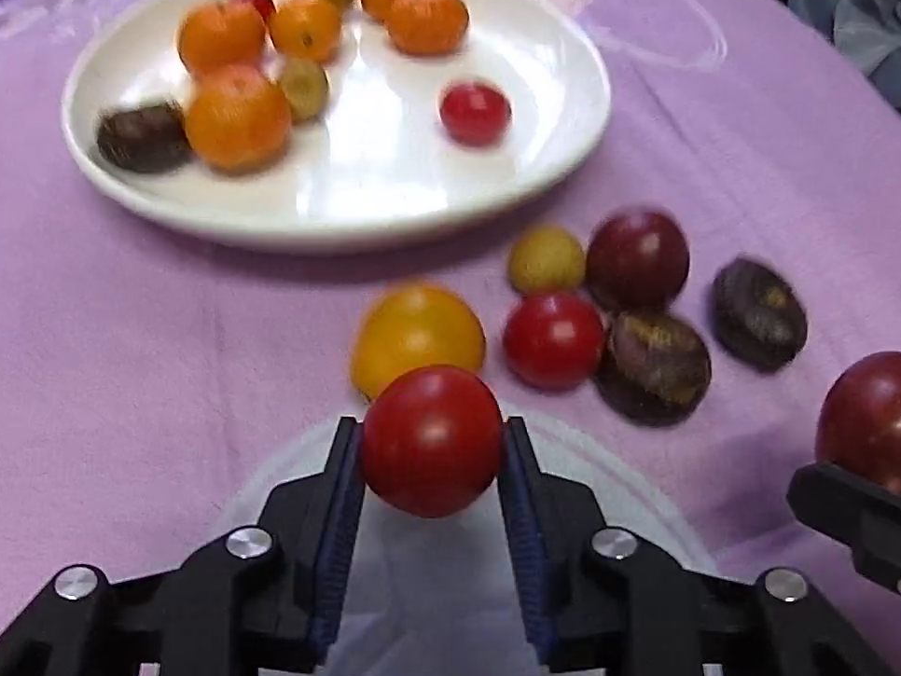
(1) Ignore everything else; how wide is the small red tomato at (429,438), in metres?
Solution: Just about 0.027 m.
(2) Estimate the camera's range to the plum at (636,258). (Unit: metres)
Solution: 0.185 m.
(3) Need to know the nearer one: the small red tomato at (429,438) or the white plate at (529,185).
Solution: The small red tomato is nearer the lens.
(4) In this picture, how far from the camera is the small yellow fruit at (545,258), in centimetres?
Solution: Close to 19.6 cm.
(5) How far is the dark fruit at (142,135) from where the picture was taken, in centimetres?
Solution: Roughly 19.8 cm from the viewpoint.
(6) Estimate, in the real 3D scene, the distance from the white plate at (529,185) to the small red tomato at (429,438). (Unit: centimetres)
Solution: About 11.0 cm, straight-line.
